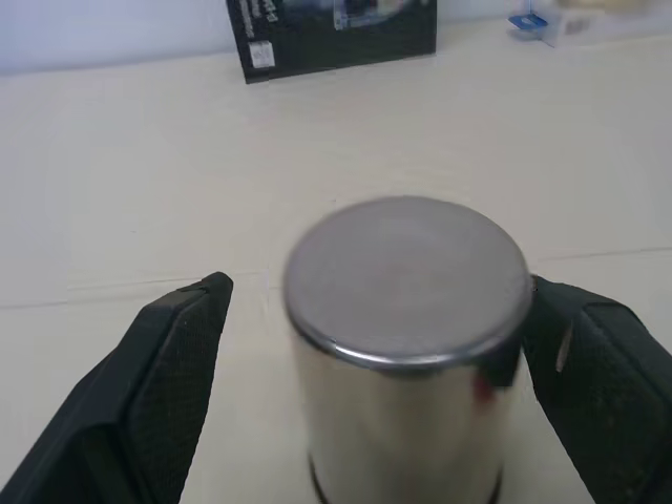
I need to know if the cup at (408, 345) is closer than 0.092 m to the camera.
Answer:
Yep
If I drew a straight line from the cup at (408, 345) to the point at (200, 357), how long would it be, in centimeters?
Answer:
The distance is about 4.0 cm.
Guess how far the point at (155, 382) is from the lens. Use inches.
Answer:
The point at (155, 382) sits about 2.4 in away.
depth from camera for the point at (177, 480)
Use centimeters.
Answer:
Its depth is about 6.8 cm.
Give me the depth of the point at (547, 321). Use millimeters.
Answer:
About 78 mm.
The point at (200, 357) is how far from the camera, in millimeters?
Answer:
Maybe 79 mm.
